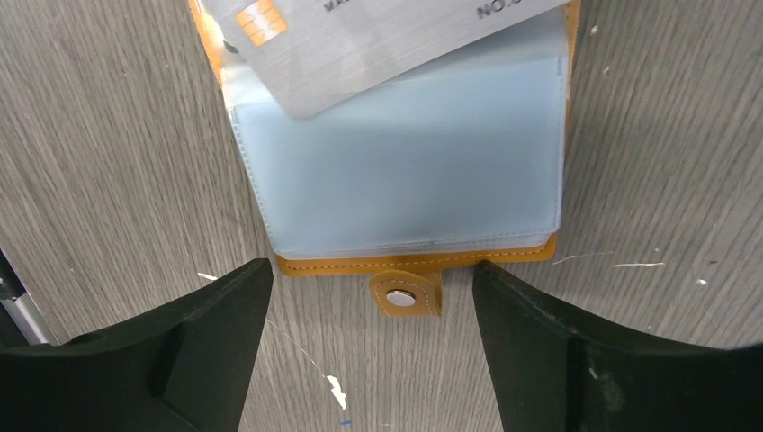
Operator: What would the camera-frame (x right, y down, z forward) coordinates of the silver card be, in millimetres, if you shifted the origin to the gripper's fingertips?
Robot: (-1, -62, -54)
